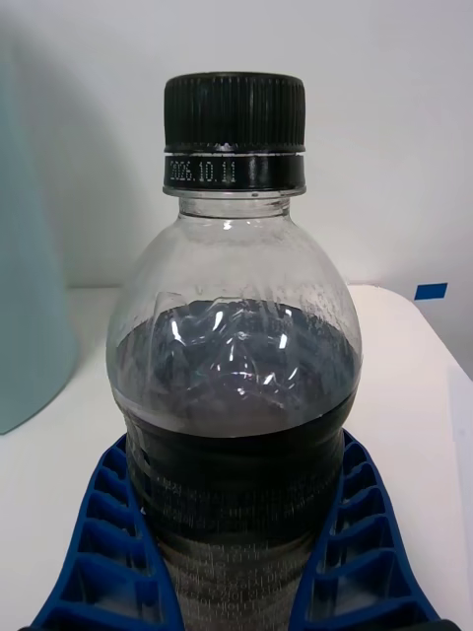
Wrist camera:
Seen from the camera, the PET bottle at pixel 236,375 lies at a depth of 8.4 centimeters.
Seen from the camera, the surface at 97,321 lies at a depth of 31.8 centimeters.
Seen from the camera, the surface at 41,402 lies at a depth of 24.3 centimeters.
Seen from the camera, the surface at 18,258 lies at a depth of 20.1 centimeters.
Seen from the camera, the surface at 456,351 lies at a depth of 44.0 centimeters.
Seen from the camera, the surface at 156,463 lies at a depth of 9.5 centimeters.
